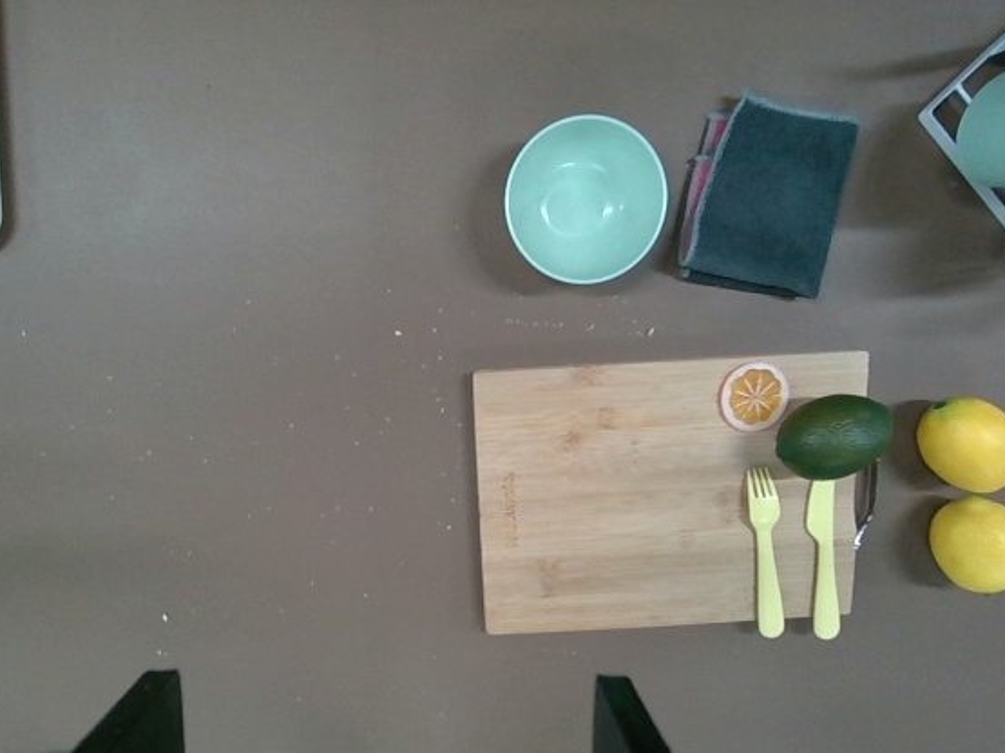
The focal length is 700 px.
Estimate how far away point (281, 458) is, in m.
0.61
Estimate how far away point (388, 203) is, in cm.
56.5
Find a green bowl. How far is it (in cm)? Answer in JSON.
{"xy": [587, 180], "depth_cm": 54.4}
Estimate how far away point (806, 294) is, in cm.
55.5
